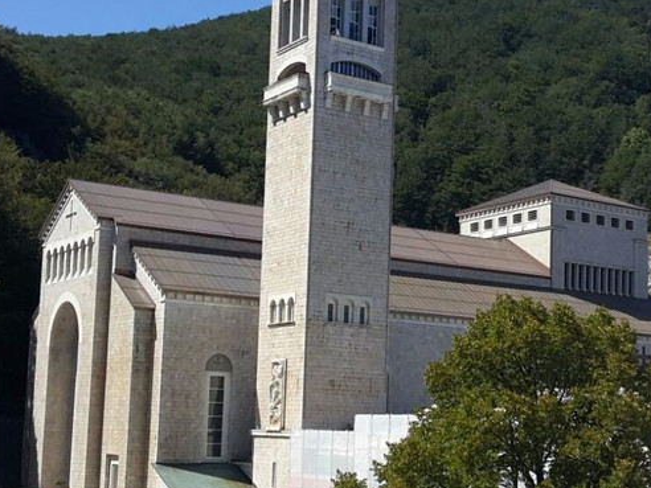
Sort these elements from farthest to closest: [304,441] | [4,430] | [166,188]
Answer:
[166,188], [4,430], [304,441]

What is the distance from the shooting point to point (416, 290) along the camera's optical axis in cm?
4707

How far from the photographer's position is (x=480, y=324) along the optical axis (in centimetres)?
1953

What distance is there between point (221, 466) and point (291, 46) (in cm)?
1632

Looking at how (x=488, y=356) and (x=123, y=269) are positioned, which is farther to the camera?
(x=123, y=269)

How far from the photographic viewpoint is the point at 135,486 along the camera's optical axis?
41.6 m

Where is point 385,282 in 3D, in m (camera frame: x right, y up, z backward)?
(2.29, -1.45, -40.44)

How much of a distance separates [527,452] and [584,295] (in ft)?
128

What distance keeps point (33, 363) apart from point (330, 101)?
68.0 feet

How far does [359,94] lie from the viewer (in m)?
40.1

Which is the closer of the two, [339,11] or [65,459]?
[339,11]

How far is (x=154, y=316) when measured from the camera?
1675 inches

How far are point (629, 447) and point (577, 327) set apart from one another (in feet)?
8.47

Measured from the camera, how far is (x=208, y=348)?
140 ft

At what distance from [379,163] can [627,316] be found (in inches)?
780

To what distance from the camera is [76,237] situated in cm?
4751

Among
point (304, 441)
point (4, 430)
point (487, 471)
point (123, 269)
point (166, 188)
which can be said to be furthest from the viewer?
point (166, 188)

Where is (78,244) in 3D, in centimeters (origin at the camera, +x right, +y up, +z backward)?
(-1051, -3, -4724)

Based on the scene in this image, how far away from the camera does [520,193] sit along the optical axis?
60.2 metres

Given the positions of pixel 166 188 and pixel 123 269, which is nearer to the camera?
pixel 123 269

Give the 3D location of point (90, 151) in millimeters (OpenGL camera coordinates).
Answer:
(-17281, 6825, -81789)

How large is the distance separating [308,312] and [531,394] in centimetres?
2044

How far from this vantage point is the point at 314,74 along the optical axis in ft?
129
